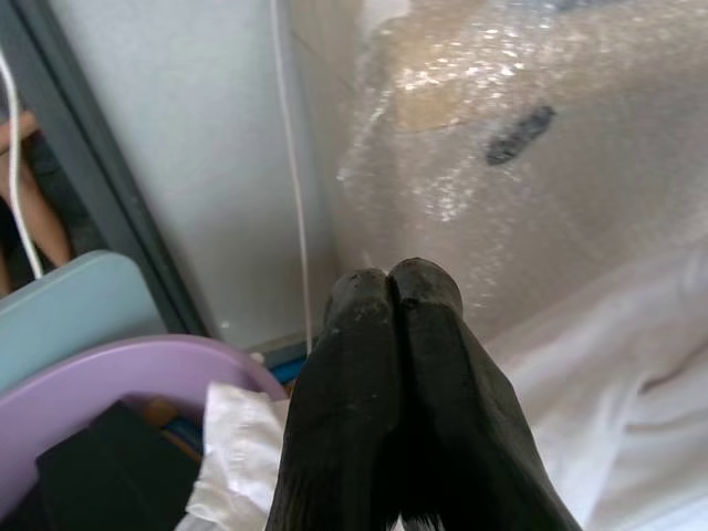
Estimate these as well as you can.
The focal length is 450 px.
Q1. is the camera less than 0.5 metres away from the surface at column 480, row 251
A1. Yep

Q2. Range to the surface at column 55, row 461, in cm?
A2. Approximately 39.9 centimetres

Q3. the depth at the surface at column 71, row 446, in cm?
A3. Approximately 40.9 centimetres

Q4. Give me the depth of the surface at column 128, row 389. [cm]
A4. Approximately 42.9 centimetres

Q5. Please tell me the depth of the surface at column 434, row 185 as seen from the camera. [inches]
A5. Approximately 11.3 inches

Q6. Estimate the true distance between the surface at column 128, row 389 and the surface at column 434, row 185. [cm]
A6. Approximately 34.8 centimetres

